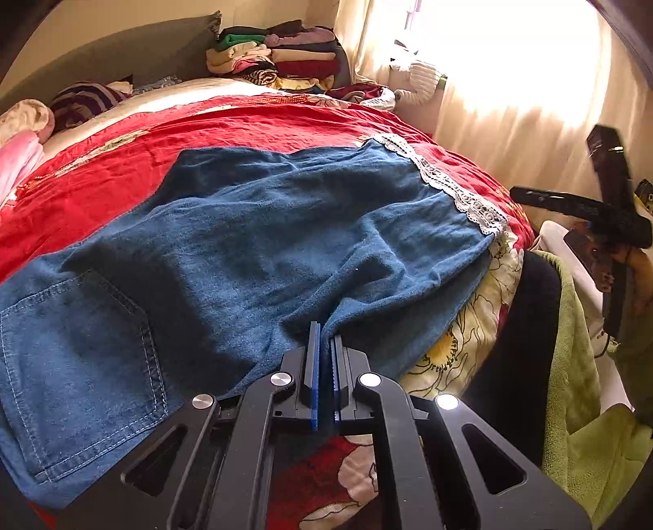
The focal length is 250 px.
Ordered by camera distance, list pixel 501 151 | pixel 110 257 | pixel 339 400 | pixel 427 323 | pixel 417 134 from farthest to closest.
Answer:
pixel 501 151 → pixel 417 134 → pixel 427 323 → pixel 110 257 → pixel 339 400

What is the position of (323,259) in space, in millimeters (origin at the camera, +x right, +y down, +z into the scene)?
(0, -6, 152)

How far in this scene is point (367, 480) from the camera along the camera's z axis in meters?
0.099

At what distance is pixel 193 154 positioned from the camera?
0.531ft

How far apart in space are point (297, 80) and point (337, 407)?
1902 millimetres

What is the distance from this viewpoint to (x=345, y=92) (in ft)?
4.655

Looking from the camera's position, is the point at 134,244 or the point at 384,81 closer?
the point at 134,244

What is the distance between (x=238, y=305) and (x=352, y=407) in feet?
0.244

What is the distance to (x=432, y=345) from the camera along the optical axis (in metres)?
0.147

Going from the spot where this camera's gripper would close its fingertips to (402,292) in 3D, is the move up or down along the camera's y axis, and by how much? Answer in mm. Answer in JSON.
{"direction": "up", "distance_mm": 21}

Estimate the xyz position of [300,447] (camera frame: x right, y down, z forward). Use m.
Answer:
(-0.011, 0.083, 0.094)

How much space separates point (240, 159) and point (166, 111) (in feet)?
1.777

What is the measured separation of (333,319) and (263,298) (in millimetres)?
37

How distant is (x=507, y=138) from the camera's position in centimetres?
98.8

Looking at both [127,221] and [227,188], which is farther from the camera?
[227,188]

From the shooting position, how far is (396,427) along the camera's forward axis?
0.178 feet

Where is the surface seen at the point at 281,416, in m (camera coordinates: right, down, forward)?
(-0.013, 0.044, 0.064)

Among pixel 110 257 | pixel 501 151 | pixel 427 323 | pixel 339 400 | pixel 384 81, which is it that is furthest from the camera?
pixel 384 81

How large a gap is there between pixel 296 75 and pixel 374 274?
73.30 inches

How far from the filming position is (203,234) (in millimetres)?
126

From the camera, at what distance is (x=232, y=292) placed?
0.392 ft

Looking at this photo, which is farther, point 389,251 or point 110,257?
point 389,251

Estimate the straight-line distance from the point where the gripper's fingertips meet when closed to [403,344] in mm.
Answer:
47

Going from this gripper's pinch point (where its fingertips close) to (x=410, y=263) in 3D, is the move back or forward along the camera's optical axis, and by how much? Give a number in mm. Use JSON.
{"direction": "forward", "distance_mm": 40}

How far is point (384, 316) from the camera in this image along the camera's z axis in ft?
0.453

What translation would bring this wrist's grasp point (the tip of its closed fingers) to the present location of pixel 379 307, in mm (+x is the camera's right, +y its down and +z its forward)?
(31, -14, 3)

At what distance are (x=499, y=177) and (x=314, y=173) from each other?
1.503m
